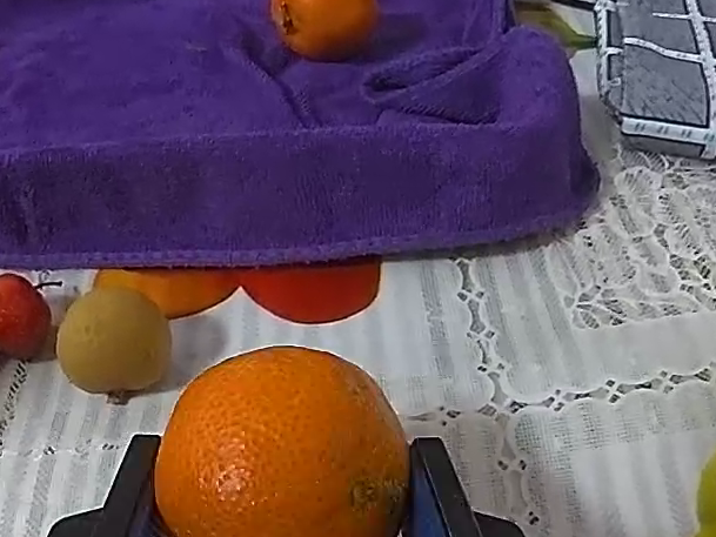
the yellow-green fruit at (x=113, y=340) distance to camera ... 16.7 centimetres
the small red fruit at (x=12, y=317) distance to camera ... 17.9 centimetres
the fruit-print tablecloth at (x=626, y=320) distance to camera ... 17.0 centimetres
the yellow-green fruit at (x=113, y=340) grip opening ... 2.8 centimetres
